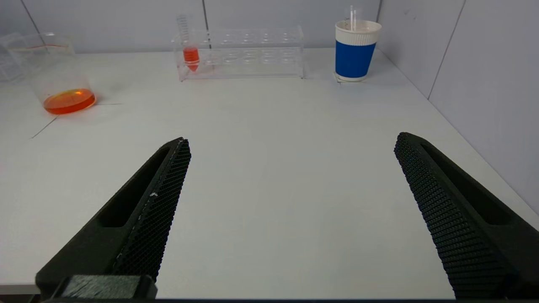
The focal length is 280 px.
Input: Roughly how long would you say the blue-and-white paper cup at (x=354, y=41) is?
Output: 10.7 cm.
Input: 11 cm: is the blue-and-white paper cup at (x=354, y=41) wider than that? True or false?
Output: False.
